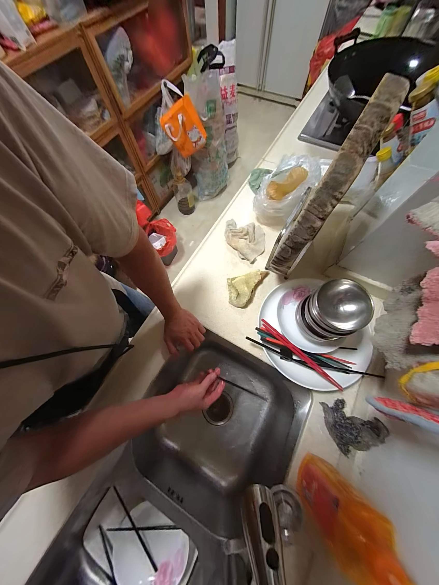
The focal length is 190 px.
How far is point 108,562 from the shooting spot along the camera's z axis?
0.48 metres

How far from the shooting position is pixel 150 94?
4.014ft

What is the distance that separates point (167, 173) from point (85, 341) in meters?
1.75

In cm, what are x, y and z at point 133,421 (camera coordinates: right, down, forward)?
(-17.8, 26.8, 38.4)

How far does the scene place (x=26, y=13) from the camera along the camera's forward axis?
76.7cm

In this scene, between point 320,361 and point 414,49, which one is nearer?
point 320,361

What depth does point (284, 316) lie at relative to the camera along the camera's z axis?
54.1 cm

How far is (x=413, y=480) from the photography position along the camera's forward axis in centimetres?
30.2

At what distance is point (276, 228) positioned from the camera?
68.1 centimetres

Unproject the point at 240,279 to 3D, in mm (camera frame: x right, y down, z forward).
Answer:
(66, -41, 582)

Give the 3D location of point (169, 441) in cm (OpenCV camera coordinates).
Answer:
(-16.6, 49.6, 61.7)

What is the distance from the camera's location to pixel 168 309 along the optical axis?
0.51m

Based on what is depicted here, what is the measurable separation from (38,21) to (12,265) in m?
1.38

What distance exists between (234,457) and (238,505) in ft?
0.37

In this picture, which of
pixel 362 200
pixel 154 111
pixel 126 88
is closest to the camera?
pixel 362 200

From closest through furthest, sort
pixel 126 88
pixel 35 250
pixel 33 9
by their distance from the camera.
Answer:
1. pixel 35 250
2. pixel 33 9
3. pixel 126 88

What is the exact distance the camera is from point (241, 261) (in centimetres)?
63.2

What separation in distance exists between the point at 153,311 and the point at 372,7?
8.860 feet

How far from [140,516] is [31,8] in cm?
186.7

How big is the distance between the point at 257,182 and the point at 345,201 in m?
0.35

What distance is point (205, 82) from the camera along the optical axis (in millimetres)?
1213

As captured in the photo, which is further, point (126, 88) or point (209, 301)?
point (126, 88)

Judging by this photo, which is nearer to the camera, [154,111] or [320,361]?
[320,361]
